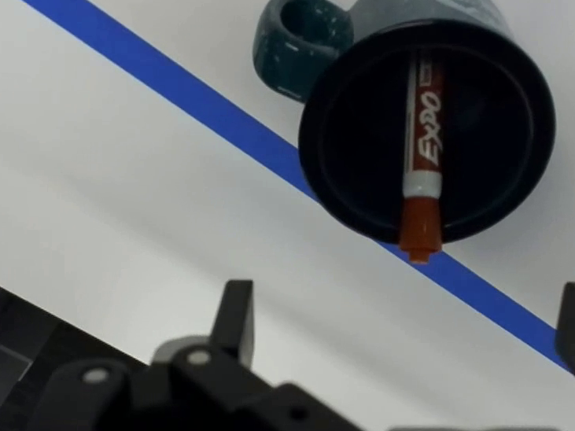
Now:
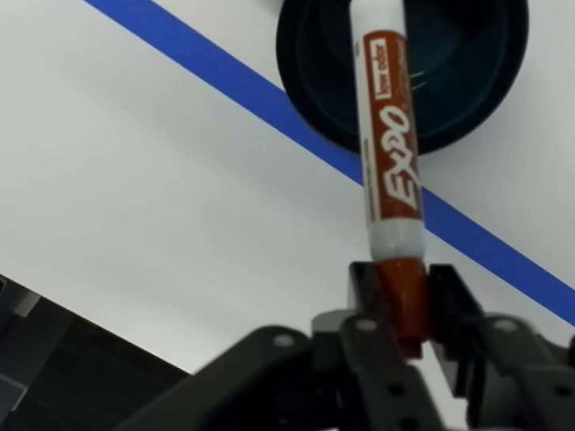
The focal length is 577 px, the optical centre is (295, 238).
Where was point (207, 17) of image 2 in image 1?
[211, 69]
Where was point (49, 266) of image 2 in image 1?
[52, 285]
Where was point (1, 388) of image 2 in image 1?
[6, 360]
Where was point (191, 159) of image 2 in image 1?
[193, 198]
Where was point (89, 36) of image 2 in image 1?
[91, 79]
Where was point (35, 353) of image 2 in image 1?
[40, 326]
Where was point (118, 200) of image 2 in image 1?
[120, 230]
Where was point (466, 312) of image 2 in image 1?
on the gripper
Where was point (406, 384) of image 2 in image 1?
on the gripper
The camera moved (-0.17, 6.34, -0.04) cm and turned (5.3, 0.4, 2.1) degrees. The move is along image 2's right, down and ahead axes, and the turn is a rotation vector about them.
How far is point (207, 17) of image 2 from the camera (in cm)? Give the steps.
In image 1: (211, 69)
Lens distortion: small
Without the rotation = (211, 69) rotated by (-5.3, -0.4, -2.1) degrees = (204, 129)
Shift in y = 129 - 17 = 112 px
Pixels from centre = 129 - 238 = -109 px
Depth = (focal length × move down - pixels from centre × move ahead) / shift = (577 × 6.34 - (-109) × (-0.04)) / 112 = (3658.18 - 4.36) / 112 = 3653.82 / 112 = 32.6 cm
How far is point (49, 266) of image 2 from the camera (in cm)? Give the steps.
In image 1: (52, 285)
Lens distortion: small
Without the rotation = (52, 285) rotated by (-5.3, -0.4, -2.1) degrees = (47, 349)
Shift in y = 349 - 266 = 83 px
Pixels from centre = 349 - 238 = 111 px
Depth = (focal length × move down - pixels from centre × move ahead) / shift = (577 × 6.34 - 111 × (-0.04)) / 83 = (3658.18 - (-4.44)) / 83 = 3662.62 / 83 = 44.1 cm
